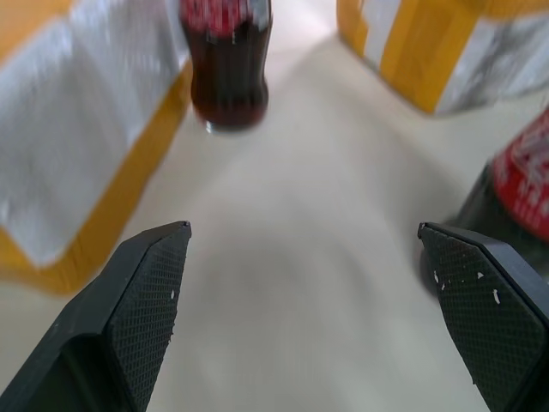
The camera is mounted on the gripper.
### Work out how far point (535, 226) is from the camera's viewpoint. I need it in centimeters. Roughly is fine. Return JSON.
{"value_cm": 13}

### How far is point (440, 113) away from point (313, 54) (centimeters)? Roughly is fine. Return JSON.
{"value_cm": 12}

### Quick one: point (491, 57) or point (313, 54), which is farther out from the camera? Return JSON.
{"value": "point (313, 54)"}

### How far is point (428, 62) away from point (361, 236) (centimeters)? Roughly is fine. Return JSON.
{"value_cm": 15}

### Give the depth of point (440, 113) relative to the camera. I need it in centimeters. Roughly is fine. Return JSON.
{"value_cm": 25}

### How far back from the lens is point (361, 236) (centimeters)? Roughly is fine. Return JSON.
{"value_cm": 19}

